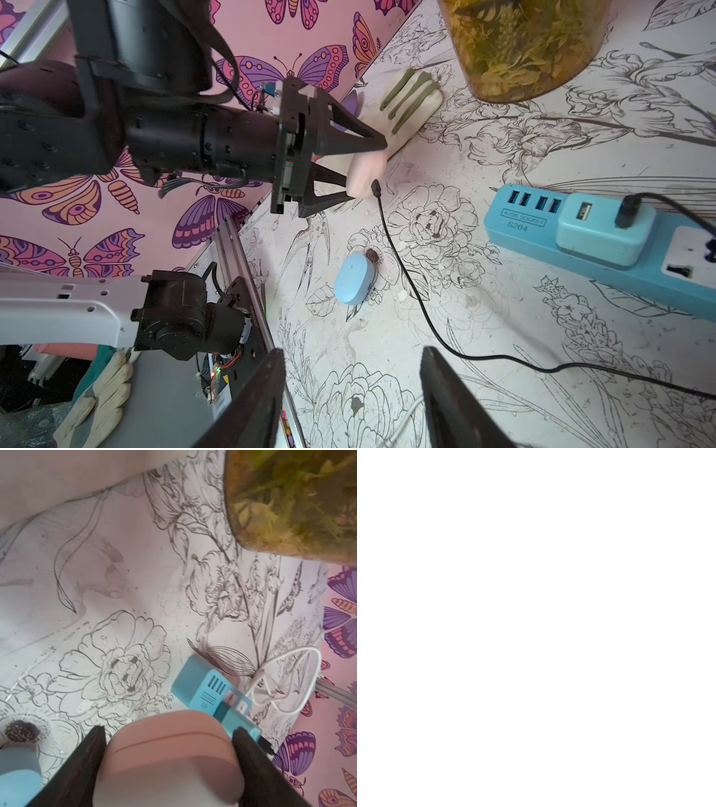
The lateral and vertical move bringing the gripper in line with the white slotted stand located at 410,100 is 9.0 cm right and 6.6 cm up.
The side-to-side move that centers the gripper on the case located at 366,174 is 1.3 cm right.
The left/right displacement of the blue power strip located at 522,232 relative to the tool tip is 14.4 cm right.
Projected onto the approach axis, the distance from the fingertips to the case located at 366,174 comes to 17.5 cm.
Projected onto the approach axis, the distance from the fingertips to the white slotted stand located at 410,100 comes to 37.4 cm.
